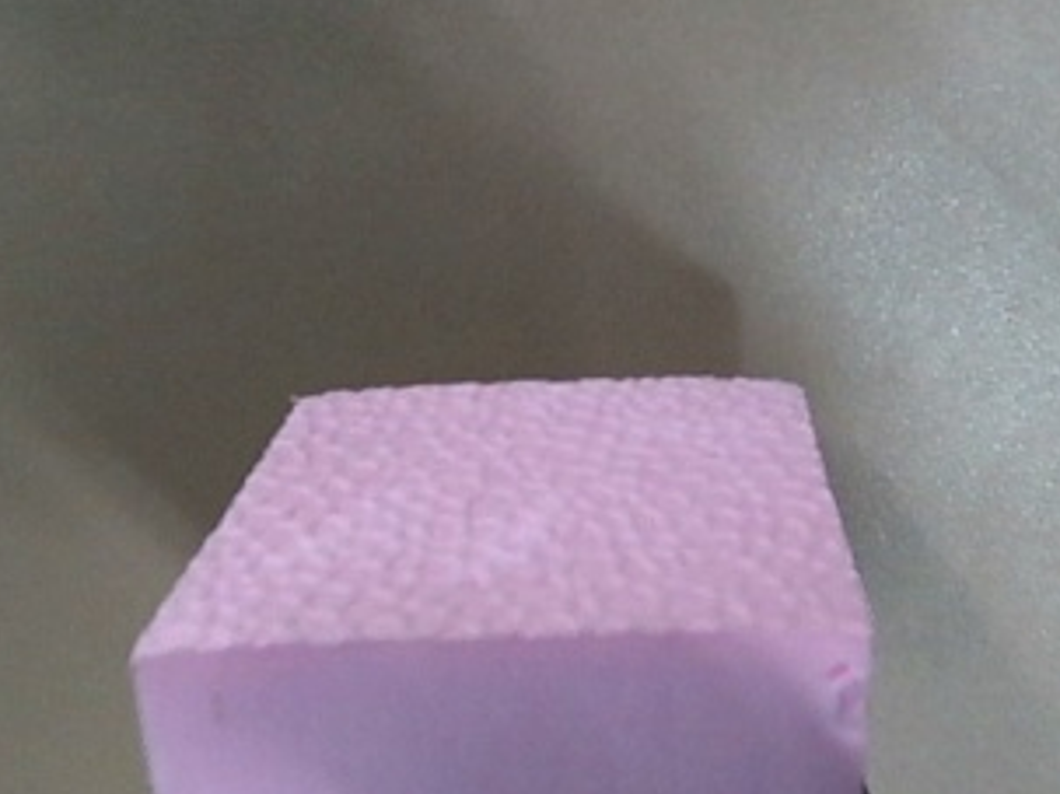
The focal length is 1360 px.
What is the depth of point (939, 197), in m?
0.19
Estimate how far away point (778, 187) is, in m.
0.19
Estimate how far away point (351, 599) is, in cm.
11.2
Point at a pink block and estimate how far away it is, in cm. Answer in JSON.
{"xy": [502, 683], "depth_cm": 10.6}
